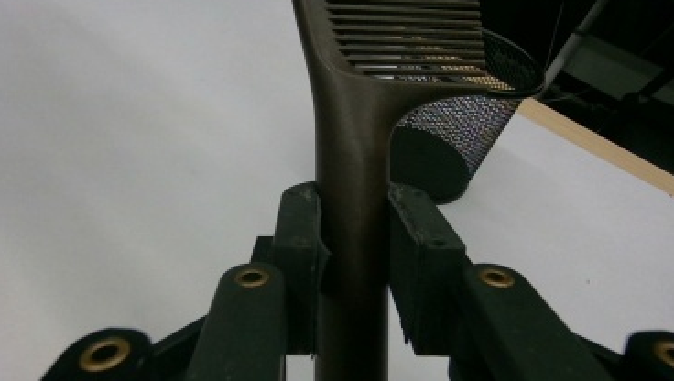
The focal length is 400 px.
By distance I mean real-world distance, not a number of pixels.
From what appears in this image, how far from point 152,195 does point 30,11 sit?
257 mm

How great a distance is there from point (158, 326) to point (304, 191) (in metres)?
0.145

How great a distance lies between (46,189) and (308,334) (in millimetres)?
232

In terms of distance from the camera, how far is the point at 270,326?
0.170 ft

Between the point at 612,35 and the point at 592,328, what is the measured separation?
1643 mm

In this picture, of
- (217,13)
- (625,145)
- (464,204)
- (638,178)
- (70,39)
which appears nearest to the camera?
(464,204)

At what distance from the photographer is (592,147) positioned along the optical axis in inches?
16.77

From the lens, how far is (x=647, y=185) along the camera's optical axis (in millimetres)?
369

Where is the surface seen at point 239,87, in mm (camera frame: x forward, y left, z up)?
(339, 85, 89)

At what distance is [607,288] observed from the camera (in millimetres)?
274

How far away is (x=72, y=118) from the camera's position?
271 millimetres

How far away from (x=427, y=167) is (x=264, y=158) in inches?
4.49

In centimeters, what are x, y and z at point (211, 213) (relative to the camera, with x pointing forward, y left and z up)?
(24.3, 7.8, -1.4)

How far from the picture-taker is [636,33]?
1.470 metres

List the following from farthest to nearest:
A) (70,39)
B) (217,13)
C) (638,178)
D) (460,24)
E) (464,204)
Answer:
(217,13) → (638,178) → (70,39) → (464,204) → (460,24)

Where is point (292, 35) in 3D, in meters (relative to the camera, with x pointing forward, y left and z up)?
(0.420, 0.048, 0.164)

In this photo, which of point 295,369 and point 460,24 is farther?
point 295,369

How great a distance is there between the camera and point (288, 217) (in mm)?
77

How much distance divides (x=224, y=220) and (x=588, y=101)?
1.778 metres

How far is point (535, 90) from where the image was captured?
23.2 centimetres

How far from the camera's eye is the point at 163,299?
20.0 cm

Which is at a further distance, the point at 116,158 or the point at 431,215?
the point at 116,158

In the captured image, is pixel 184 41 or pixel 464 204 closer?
pixel 464 204
